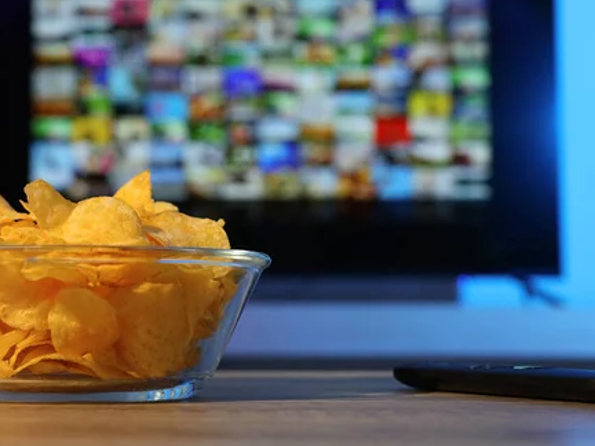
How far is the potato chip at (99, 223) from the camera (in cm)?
66.6
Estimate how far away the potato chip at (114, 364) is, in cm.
65.2
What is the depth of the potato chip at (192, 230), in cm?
74.3
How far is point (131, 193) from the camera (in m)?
0.767
